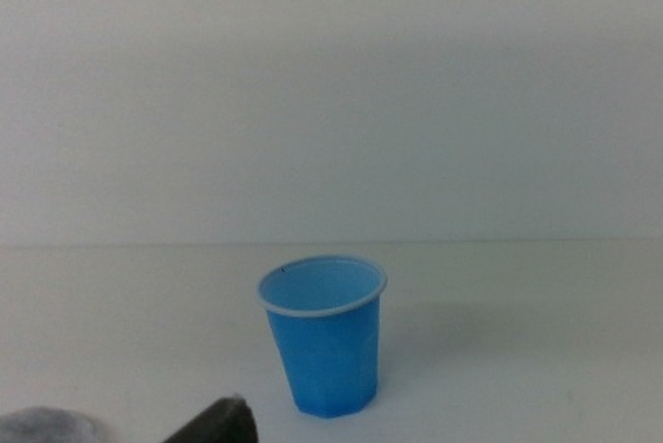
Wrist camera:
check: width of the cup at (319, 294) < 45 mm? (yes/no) No
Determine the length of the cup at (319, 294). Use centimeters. 9.3 cm
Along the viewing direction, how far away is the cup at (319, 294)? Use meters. 0.449 m
